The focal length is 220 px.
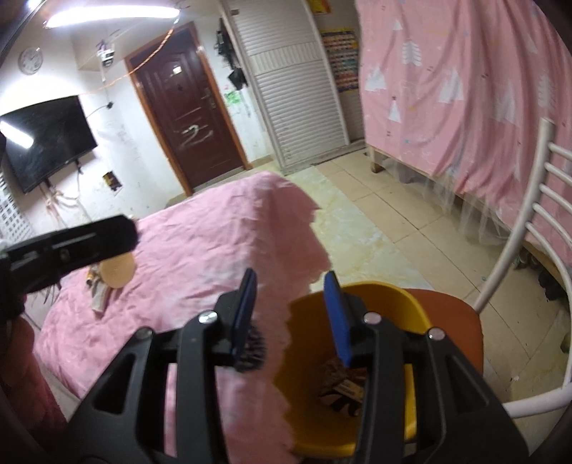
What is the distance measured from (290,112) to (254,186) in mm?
1763

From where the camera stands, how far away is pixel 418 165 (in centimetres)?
113.4

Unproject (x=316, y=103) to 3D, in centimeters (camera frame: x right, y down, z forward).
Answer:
(24.3, -113.2, 181.8)

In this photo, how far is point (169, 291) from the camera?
0.654ft

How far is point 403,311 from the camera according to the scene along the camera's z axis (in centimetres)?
25.4

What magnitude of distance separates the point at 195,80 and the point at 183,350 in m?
2.698

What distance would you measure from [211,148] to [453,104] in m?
2.426

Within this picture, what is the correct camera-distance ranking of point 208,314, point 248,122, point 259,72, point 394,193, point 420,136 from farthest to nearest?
point 248,122, point 259,72, point 394,193, point 420,136, point 208,314

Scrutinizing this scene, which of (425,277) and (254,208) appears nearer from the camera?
(254,208)

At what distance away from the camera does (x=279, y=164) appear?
2.118m

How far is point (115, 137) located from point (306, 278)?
2409mm

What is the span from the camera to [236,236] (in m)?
0.247

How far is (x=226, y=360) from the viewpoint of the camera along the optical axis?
6.2 cm

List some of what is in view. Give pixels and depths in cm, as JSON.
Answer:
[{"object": "yellow trash bin", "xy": [358, 287], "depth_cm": 28.2}, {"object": "orange chair seat", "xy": [461, 321], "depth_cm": 33.9}, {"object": "black hairbrush", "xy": [252, 352], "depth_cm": 15.1}, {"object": "crumpled brown-and-white wrapper", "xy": [343, 393], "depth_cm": 29.4}, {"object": "brown door", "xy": [190, 118], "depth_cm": 213.6}]

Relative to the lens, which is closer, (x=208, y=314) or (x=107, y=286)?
(x=208, y=314)

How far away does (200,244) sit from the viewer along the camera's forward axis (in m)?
0.263

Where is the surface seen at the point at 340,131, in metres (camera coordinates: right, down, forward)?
(0.510, -0.942, 2.032)

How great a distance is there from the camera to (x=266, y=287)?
0.208 m
